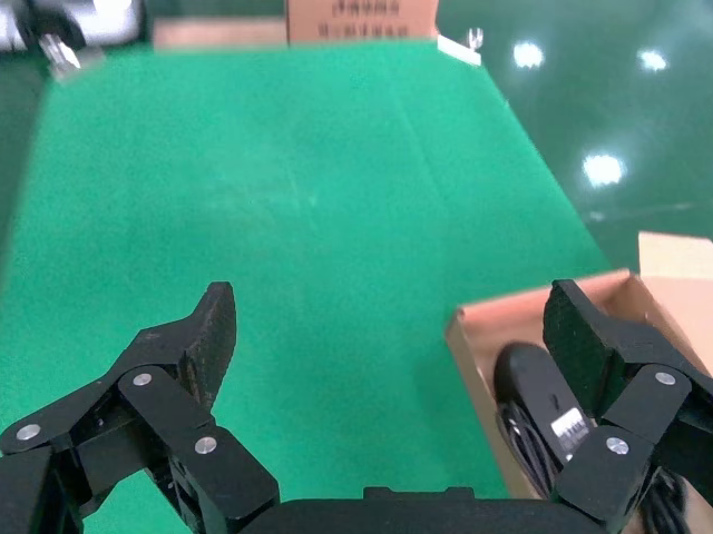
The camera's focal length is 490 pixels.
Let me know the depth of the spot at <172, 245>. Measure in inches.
18.6
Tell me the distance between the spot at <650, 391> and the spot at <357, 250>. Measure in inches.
15.8
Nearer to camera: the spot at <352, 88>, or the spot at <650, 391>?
spot at <650, 391>
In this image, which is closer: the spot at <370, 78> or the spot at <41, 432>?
spot at <41, 432>
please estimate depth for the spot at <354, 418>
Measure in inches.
15.1
